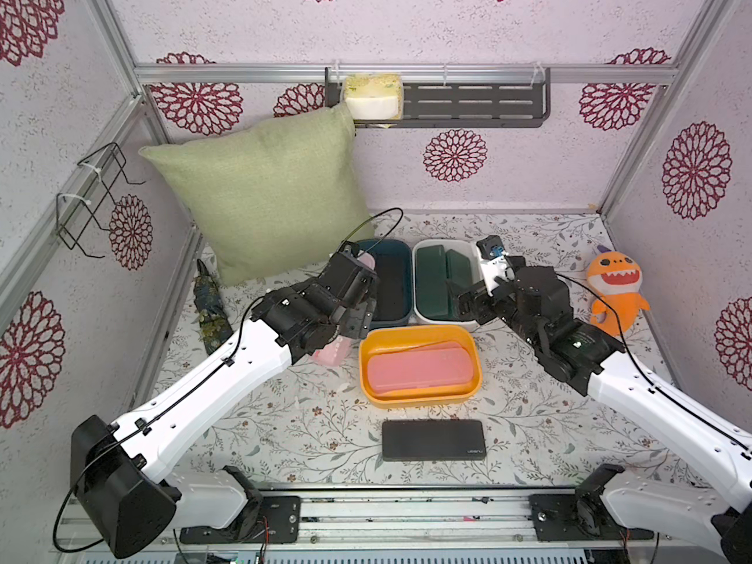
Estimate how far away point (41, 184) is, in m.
0.715
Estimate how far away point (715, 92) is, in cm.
87.6
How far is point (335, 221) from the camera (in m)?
0.992
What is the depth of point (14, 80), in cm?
65.8
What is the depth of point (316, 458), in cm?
82.3
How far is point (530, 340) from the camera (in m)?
0.615
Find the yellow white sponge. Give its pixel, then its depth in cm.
(368, 96), 91.7 cm
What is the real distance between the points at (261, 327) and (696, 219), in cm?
95.1
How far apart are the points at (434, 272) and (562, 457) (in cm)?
45.9
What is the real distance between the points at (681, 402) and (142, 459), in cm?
56.0
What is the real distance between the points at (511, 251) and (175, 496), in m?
0.937
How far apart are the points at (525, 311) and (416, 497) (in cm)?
43.2
